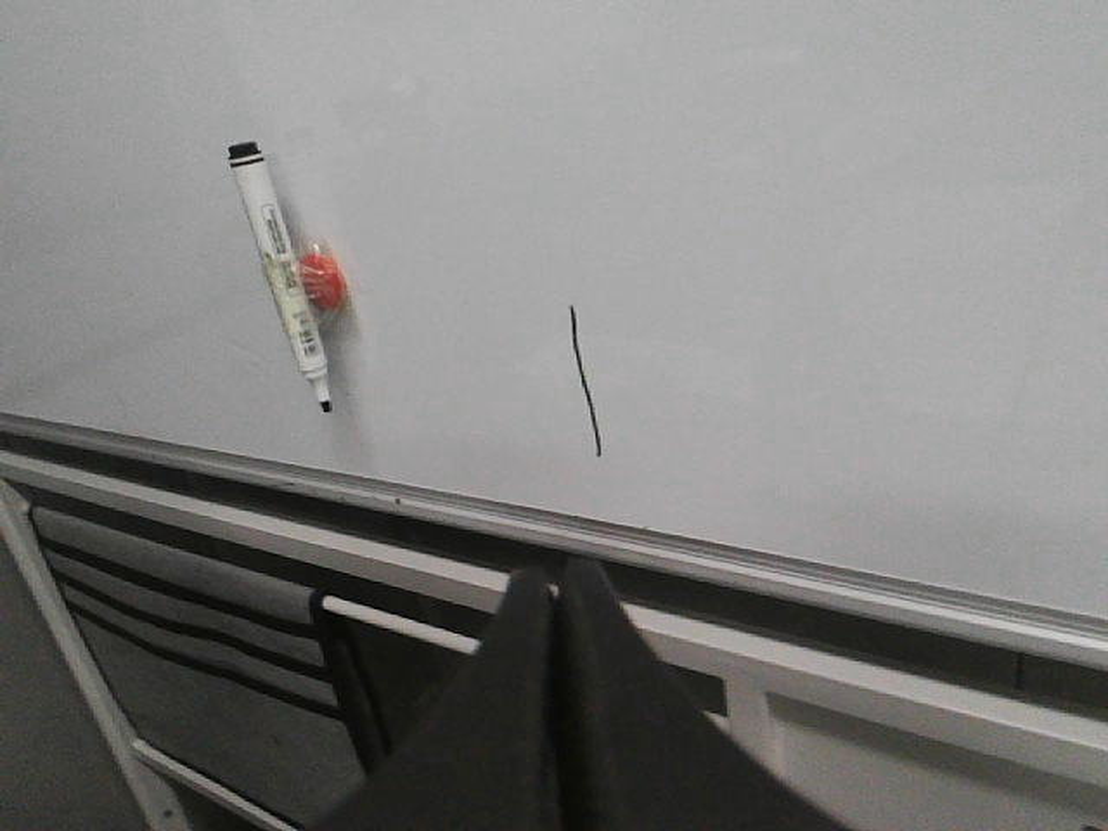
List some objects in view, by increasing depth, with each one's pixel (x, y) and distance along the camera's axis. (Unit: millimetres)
1. white marker: [250, 170], 386 mm
2. red round object: [322, 279], 408 mm
3. gray fabric chair: [224, 669], 698 mm

